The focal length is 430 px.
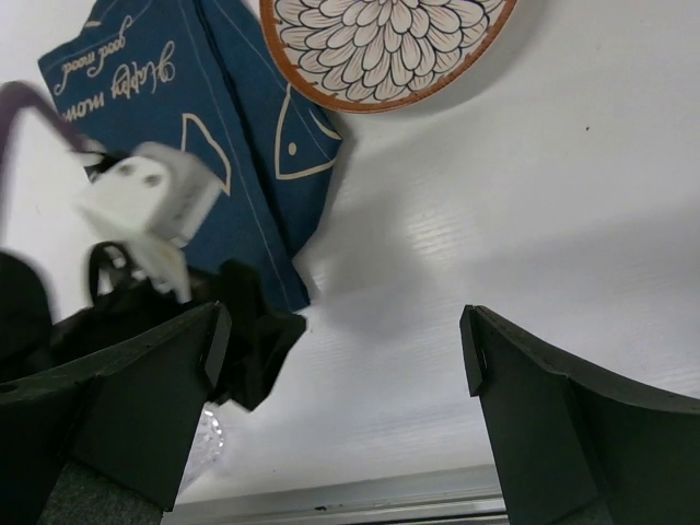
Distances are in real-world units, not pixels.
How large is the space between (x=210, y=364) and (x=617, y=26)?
317mm

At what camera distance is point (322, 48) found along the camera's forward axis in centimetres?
35.0

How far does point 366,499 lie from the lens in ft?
1.21

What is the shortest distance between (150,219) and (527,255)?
24.3 centimetres

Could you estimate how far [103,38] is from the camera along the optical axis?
461 mm

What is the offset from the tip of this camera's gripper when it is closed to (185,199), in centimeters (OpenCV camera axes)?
(-7.7, -4.7, 5.3)

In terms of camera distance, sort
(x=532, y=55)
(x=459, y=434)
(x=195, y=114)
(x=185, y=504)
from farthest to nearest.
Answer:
(x=185, y=504), (x=195, y=114), (x=459, y=434), (x=532, y=55)

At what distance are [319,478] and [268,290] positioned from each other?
17.6cm

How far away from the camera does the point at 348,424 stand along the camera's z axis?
37.1cm

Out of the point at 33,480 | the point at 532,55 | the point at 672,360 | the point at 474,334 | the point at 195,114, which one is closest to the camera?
the point at 33,480

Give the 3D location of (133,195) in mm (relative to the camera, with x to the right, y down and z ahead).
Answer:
(-100, -28, 188)

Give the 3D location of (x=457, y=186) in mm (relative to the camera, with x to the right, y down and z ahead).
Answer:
(74, -55, 323)

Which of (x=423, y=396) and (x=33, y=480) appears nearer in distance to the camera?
(x=33, y=480)

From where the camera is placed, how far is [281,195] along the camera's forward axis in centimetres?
38.2

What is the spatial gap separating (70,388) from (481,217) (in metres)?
0.28

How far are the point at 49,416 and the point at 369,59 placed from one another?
1.092 ft

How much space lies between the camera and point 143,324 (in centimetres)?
22.1

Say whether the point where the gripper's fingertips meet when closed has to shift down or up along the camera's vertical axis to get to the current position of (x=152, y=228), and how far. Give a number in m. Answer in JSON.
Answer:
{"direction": "up", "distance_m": 0.033}

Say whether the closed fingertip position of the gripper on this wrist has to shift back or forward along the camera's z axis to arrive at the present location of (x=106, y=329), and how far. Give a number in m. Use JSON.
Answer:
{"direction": "forward", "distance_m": 0.062}

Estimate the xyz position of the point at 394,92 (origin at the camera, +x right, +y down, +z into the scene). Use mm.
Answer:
(26, -124, 318)

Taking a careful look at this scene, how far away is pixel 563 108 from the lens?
291 mm

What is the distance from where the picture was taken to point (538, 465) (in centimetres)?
9.1

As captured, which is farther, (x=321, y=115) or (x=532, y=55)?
(x=321, y=115)

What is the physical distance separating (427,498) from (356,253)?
0.21 metres

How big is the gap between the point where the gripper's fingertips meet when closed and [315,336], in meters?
0.24

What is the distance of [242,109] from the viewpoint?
0.40 metres

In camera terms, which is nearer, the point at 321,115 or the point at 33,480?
the point at 33,480
